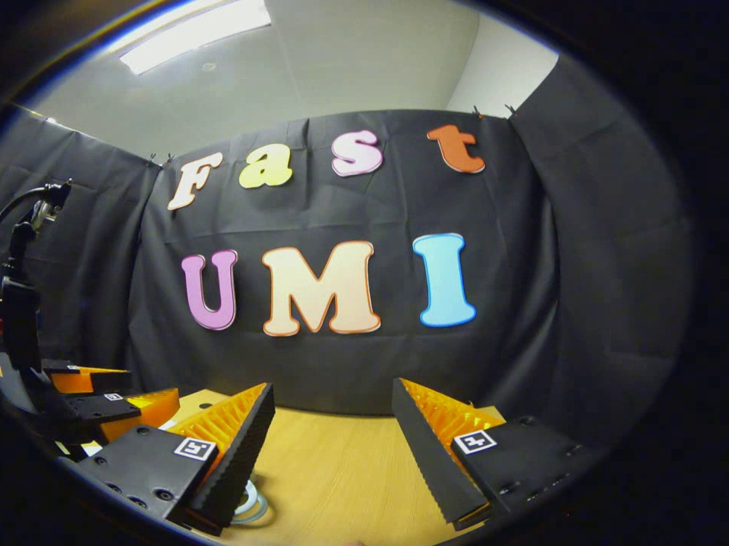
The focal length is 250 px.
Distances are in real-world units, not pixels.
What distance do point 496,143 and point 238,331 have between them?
1.291 metres

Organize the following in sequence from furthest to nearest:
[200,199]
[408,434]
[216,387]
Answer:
[200,199], [216,387], [408,434]

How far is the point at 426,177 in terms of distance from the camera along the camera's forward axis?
778mm

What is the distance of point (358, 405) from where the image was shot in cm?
64.7

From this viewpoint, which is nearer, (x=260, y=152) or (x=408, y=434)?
(x=408, y=434)

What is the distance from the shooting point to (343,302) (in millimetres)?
698

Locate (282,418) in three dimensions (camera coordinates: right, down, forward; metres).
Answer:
(-0.236, 0.514, 0.598)

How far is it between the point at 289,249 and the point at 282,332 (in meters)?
0.293

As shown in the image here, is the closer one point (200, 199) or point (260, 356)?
point (260, 356)

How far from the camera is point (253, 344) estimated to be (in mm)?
678

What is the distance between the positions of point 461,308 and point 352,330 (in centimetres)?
32.9

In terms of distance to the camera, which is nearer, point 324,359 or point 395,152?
point 324,359

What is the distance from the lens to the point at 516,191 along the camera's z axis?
73.9 centimetres

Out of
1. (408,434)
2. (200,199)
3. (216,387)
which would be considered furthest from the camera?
(200,199)

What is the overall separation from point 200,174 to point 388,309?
3.354ft

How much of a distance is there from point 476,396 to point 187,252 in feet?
3.840

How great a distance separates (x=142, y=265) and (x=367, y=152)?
108.9 cm

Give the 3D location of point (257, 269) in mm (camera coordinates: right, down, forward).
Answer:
(-336, -14, 711)

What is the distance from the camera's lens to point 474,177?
2.502 feet

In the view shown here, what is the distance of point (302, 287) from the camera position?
0.707 m

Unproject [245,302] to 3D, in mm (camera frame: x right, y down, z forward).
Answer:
(-372, 105, 696)

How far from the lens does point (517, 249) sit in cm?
70.1

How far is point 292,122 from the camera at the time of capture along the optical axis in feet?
2.876
